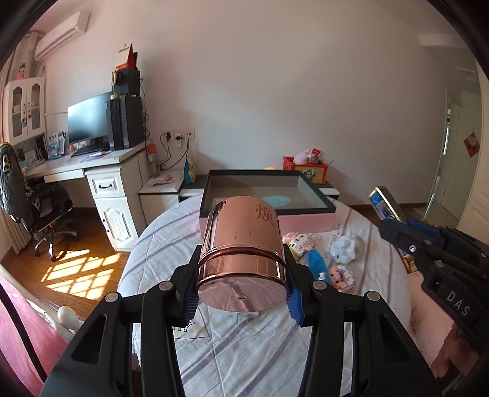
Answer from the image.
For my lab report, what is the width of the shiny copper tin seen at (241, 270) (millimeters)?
38

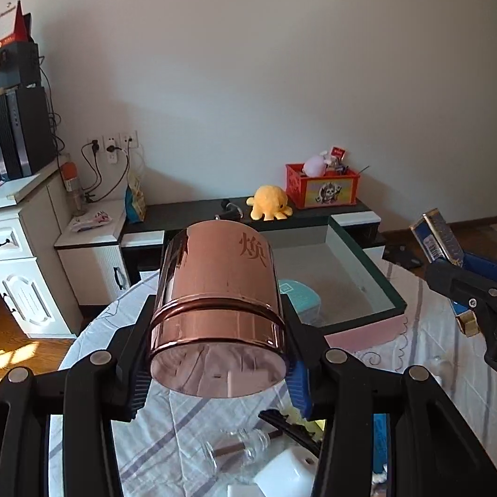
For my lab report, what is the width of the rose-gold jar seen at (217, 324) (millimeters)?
39

